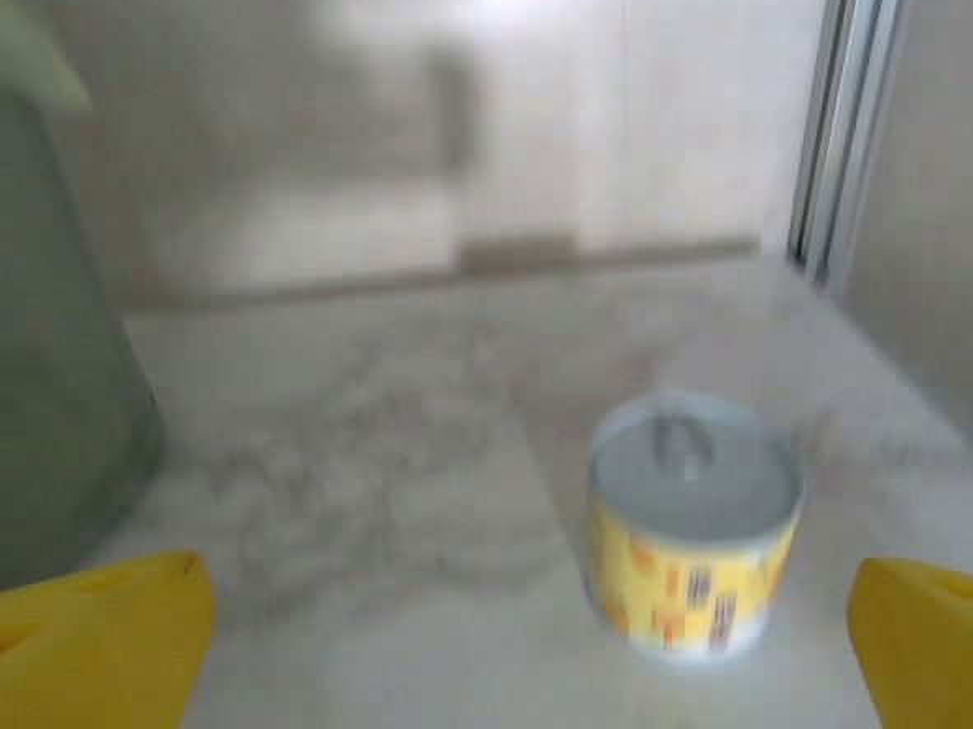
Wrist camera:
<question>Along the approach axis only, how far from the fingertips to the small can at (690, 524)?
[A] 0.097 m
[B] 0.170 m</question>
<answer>[A] 0.097 m</answer>
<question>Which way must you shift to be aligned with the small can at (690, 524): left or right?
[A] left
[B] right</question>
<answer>[B] right</answer>
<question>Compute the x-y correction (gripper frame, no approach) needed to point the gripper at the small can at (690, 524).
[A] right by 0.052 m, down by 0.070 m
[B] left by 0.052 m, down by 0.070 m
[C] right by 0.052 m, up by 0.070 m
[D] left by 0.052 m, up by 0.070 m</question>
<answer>[A] right by 0.052 m, down by 0.070 m</answer>
